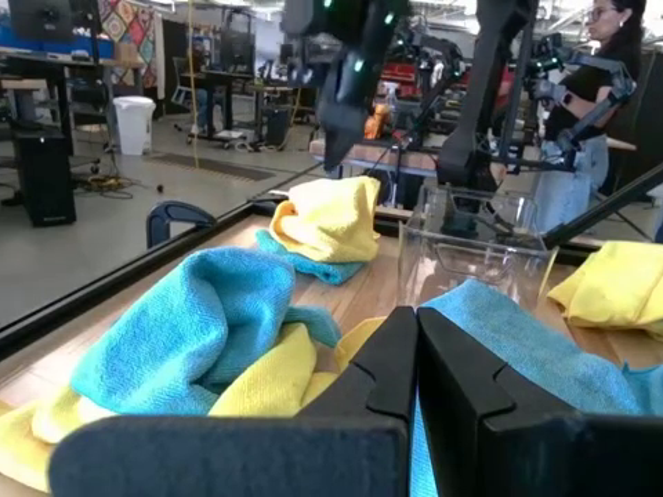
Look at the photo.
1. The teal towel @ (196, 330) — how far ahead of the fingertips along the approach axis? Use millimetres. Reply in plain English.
Along where the gripper points, the separation between its tips and the teal towel @ (196, 330) is 161 millimetres.
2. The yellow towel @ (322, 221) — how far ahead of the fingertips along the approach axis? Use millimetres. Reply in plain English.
Along where the gripper points, the separation between its tips and the yellow towel @ (322, 221) is 431 millimetres.
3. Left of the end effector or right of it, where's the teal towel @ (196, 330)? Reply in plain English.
To center on the teal towel @ (196, 330), the arm must translate left.
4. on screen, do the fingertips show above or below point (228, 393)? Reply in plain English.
In the photo, the fingertips are above point (228, 393).
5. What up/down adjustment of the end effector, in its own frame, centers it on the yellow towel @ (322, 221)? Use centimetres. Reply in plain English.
The TCP, moving up or down in gripper coordinates to center on the yellow towel @ (322, 221), needs to go 9.6 centimetres down.
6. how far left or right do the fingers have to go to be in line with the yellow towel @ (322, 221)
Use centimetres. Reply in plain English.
The lateral shift required before the jaws line up with the yellow towel @ (322, 221) is 8.0 centimetres to the left.
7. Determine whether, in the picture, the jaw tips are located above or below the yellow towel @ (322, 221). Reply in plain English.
The jaw tips appear below the yellow towel @ (322, 221) in the picture.
